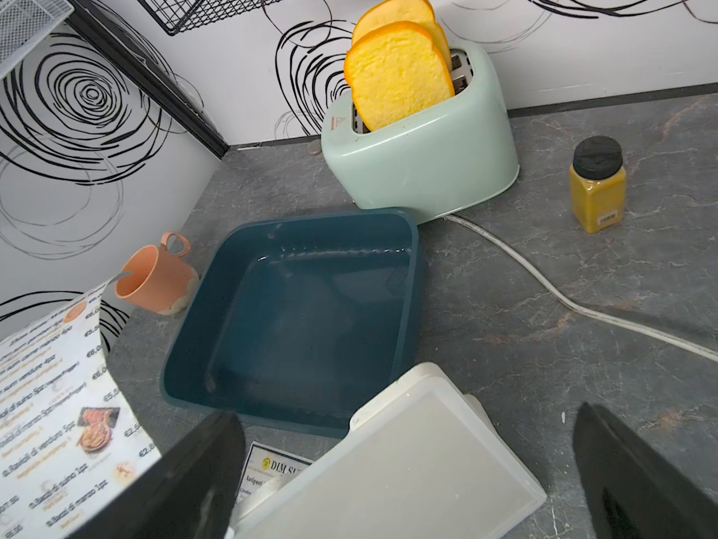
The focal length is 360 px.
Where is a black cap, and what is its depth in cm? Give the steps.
Pixel: (597, 154)
Edges: (597, 135), (597, 180)
Apparent span = 180 - 135 = 45 px
Actual span ≈ 4.2 cm
Distance from the camera = focal length × actual span / apparent span = 360 × 4.2 / 45 = 33.6 cm
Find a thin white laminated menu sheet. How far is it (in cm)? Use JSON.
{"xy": [23, 439], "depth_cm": 18.3}
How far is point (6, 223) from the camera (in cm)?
60.5
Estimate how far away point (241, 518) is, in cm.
20.6
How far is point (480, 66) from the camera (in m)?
0.401
